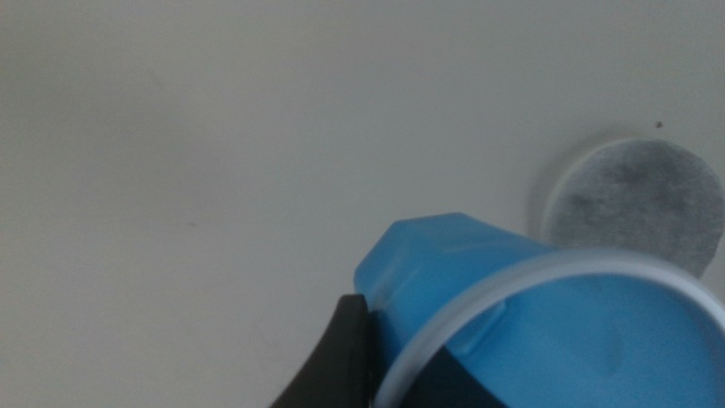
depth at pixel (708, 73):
26.8 cm
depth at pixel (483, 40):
25.9 cm
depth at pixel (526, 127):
26.3 cm
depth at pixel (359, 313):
10.7 cm
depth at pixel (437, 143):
25.7 cm
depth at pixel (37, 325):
23.5 cm
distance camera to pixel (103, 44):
23.2 cm
